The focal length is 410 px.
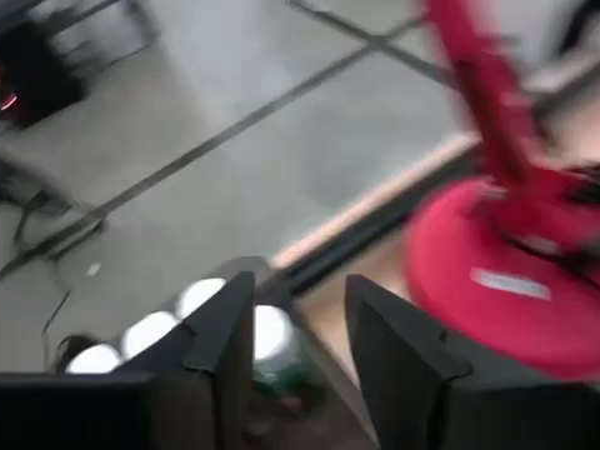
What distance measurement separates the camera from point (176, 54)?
2362 mm

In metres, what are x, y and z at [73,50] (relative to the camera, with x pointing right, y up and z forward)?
(-1.391, 1.071, 2.360)

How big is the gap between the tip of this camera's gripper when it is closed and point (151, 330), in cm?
12.1

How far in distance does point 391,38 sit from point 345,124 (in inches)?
24.23

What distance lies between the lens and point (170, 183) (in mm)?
1703

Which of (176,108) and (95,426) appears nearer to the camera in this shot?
(95,426)

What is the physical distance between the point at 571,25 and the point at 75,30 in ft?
9.415

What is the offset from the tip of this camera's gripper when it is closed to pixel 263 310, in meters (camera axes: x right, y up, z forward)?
(-0.018, -0.021, 0.085)

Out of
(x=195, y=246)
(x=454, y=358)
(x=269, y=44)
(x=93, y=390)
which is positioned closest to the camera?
(x=93, y=390)

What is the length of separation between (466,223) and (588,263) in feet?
0.231

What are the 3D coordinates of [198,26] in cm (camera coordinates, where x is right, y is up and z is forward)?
(-64.4, 124.9, 250.4)

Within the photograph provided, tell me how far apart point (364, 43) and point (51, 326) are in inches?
72.72

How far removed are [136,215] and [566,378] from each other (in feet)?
5.309

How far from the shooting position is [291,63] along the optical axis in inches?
80.11

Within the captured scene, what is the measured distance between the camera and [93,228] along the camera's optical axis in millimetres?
1613

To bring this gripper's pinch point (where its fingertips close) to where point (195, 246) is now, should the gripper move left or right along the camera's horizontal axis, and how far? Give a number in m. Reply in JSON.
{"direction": "left", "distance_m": 0.386}

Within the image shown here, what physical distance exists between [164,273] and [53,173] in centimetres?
100.2

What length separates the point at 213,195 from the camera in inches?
63.07

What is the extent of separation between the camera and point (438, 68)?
69.66 inches

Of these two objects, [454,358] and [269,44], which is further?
[269,44]

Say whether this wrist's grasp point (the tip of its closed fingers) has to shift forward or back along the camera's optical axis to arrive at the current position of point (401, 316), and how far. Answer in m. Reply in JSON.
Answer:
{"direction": "back", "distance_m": 0.029}

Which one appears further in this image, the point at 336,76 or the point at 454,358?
the point at 336,76

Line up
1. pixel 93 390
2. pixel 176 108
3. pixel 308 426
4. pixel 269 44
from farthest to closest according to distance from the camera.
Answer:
1. pixel 269 44
2. pixel 176 108
3. pixel 308 426
4. pixel 93 390

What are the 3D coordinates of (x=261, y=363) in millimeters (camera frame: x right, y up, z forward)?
(-18, -63, 183)

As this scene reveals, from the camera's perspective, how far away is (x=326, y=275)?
0.312m

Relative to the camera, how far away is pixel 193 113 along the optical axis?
1970mm

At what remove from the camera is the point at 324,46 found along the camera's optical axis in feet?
6.766
